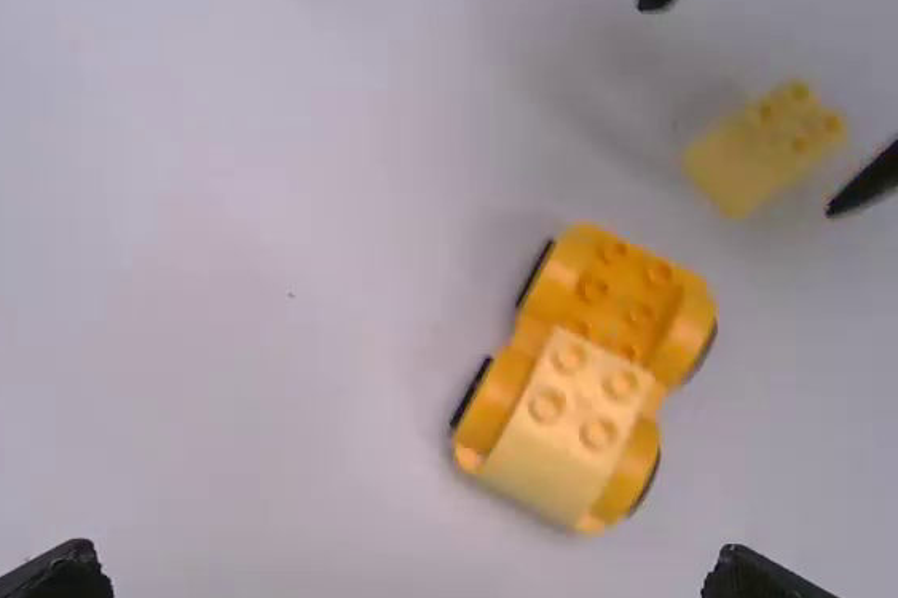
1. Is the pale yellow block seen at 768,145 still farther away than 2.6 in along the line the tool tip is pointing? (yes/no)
Yes
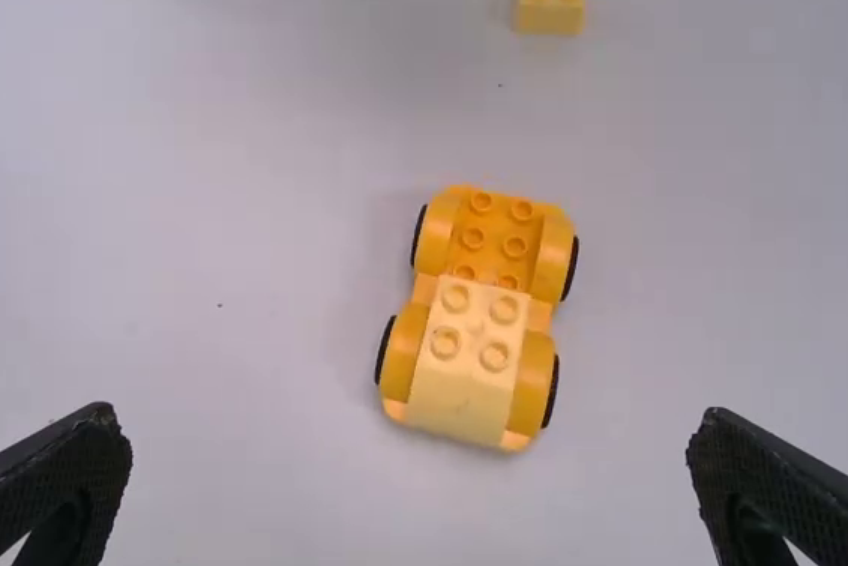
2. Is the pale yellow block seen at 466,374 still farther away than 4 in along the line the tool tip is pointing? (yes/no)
No
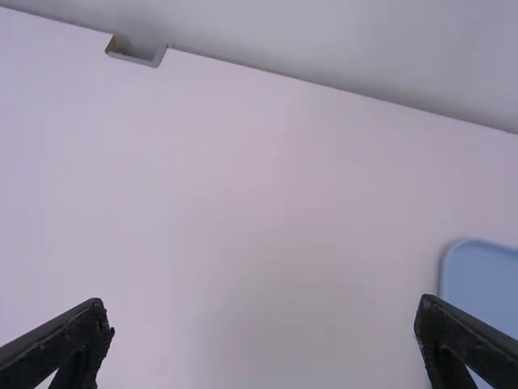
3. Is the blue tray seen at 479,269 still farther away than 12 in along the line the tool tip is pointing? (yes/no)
No
